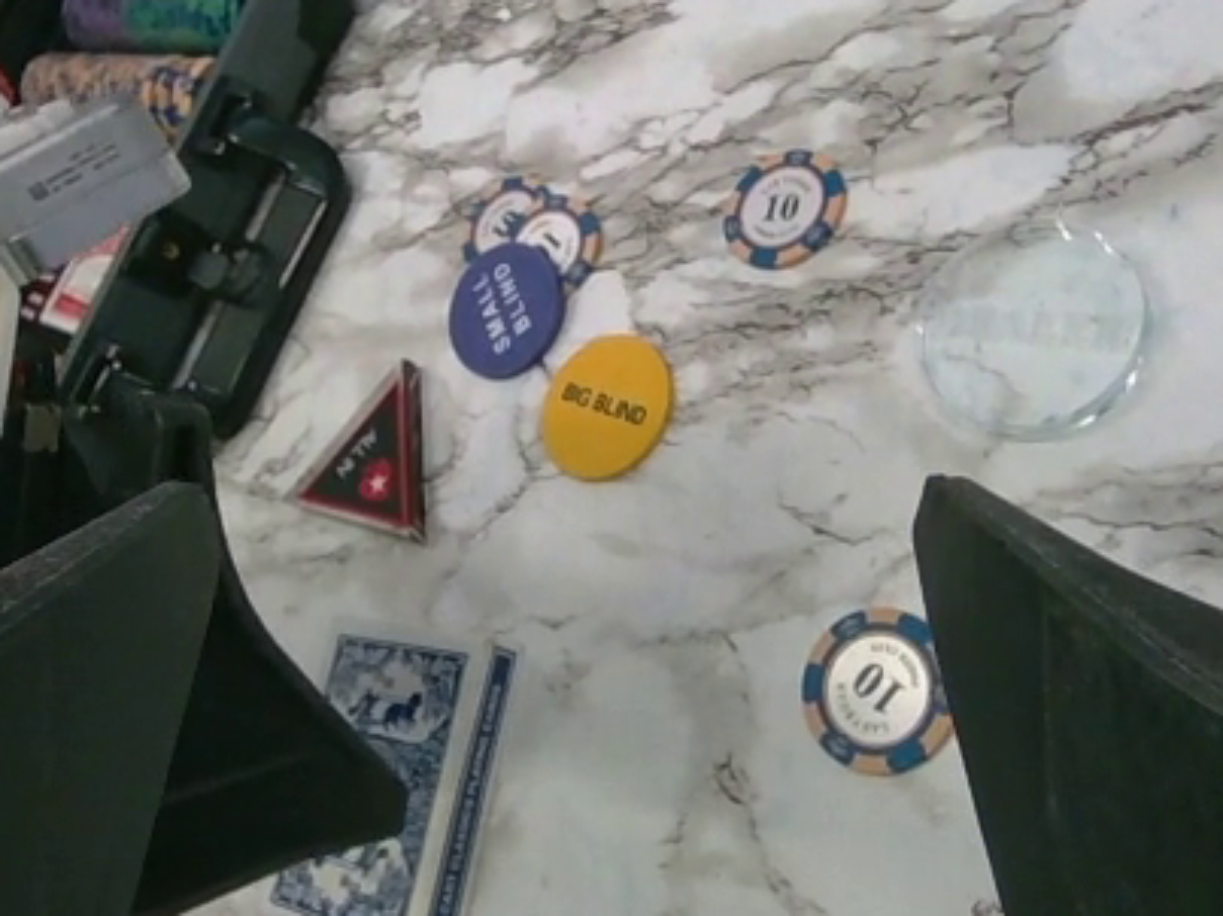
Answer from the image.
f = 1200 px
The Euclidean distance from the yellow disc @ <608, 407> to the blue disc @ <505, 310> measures 6.0 cm.
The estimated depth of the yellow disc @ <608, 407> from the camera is 37.2 cm.
